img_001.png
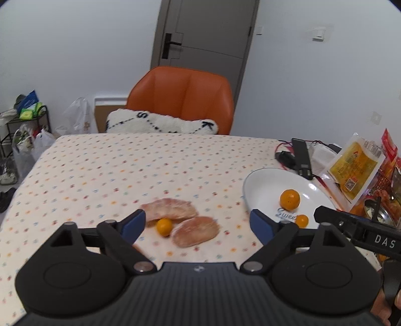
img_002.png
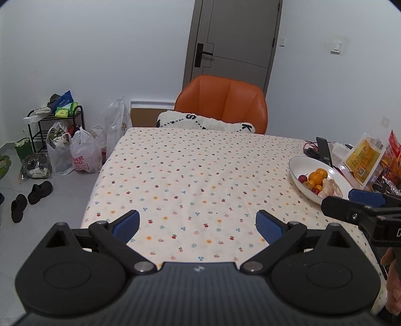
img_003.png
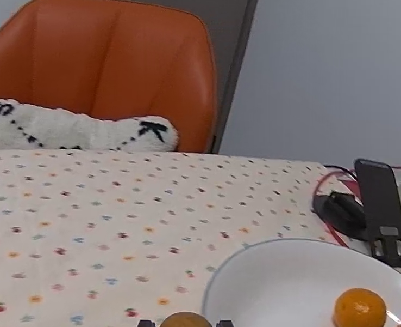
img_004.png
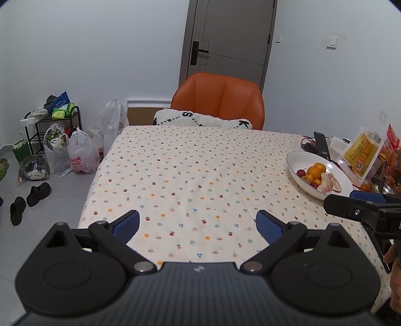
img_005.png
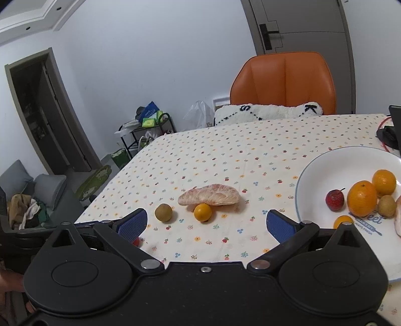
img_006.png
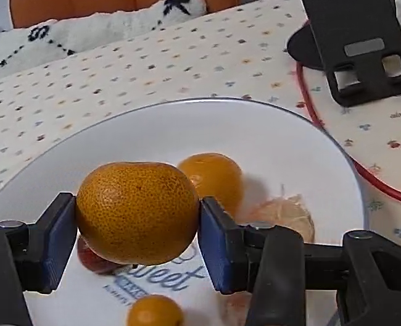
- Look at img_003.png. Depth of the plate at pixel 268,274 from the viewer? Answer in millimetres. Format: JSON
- {"answer_mm": 279}
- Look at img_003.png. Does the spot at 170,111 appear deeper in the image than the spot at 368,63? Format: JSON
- {"answer": false}
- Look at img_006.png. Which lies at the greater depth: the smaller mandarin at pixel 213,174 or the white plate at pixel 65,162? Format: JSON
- {"answer": "white plate"}
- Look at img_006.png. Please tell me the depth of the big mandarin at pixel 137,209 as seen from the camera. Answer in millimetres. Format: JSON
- {"answer_mm": 128}
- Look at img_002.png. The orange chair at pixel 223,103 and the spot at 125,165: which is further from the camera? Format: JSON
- {"answer": "orange chair at pixel 223,103"}
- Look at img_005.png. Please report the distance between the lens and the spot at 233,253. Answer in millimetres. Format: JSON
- {"answer_mm": 197}
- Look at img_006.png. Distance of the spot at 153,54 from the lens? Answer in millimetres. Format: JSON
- {"answer_mm": 450}
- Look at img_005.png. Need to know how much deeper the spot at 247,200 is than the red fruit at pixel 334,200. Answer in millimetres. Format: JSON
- {"answer_mm": 79}
